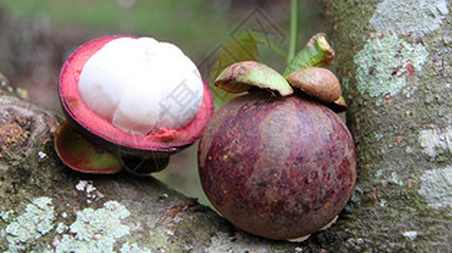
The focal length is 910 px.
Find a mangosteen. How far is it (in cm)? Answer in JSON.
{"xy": [278, 151], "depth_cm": 32.3}
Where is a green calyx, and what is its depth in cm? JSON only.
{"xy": [292, 75], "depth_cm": 33.3}
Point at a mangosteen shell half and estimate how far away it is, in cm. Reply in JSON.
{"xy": [115, 137], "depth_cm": 34.7}
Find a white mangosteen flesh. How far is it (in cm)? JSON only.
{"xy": [141, 85], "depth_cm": 34.5}
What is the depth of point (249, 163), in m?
0.324
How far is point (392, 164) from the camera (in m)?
0.331
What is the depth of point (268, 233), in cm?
32.7
